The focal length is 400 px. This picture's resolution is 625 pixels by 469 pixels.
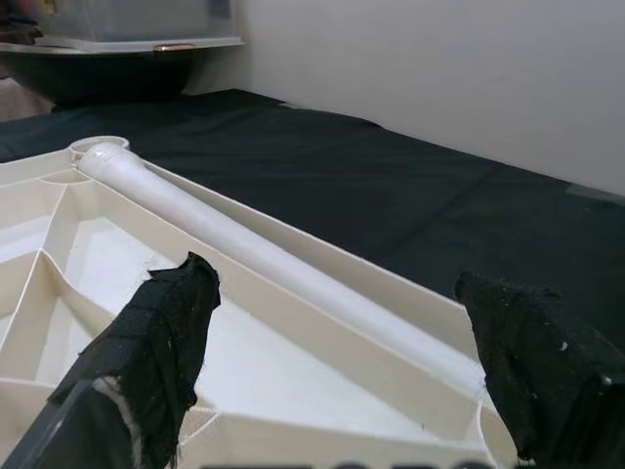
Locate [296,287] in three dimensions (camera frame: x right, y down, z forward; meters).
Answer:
(-0.012, 0.029, 0.226)

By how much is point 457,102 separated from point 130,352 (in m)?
0.572

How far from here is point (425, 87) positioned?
0.570 meters

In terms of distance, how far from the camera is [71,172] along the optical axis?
12.84 inches

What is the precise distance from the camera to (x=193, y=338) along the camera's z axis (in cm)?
8.5

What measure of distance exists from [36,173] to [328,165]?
29.0 centimetres

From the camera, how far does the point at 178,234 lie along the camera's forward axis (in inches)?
10.48

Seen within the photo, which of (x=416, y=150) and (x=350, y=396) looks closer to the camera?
(x=350, y=396)

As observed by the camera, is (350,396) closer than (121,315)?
No

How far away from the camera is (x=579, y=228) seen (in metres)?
0.370

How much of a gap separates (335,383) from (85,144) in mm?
321

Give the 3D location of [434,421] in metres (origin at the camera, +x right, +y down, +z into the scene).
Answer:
(0.053, 0.084, 0.182)

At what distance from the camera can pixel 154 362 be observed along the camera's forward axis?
0.067 metres

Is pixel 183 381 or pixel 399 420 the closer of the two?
pixel 183 381

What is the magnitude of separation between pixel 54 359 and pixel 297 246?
0.147 meters

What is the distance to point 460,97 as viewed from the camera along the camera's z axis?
1.779 feet

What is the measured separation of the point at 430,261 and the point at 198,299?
0.807ft

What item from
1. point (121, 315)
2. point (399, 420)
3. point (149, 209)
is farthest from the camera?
point (149, 209)

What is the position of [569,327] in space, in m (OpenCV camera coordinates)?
(0.044, 0.016, 0.069)

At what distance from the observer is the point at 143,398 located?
6.4 cm

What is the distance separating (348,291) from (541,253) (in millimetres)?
199

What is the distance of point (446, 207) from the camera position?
0.393 metres

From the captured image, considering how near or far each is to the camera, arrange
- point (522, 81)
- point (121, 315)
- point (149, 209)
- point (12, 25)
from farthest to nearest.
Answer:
point (12, 25)
point (522, 81)
point (149, 209)
point (121, 315)
